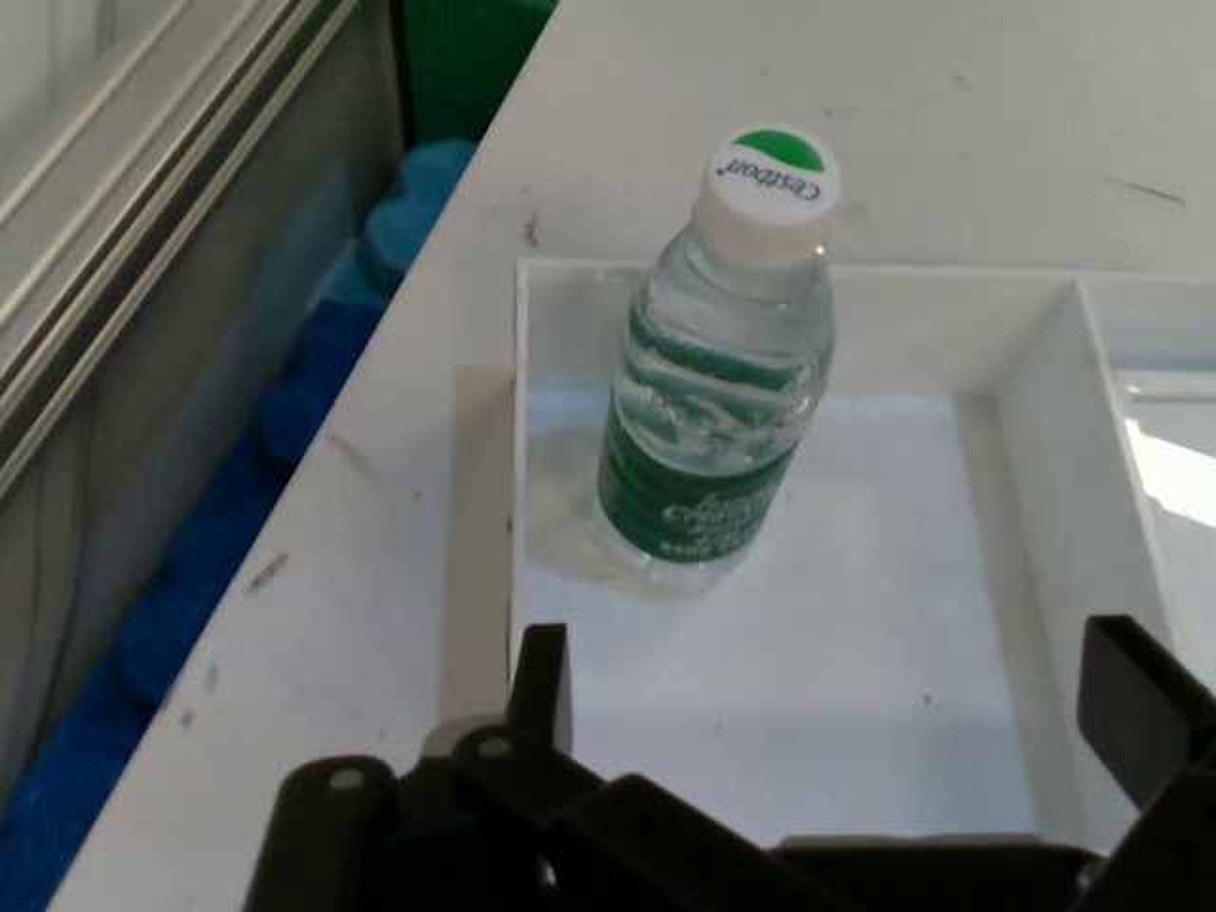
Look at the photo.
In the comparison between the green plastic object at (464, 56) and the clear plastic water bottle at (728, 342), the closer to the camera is the clear plastic water bottle.
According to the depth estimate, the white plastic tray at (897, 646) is 0.412 meters from the camera.
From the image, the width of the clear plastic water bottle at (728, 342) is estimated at 0.058 meters.
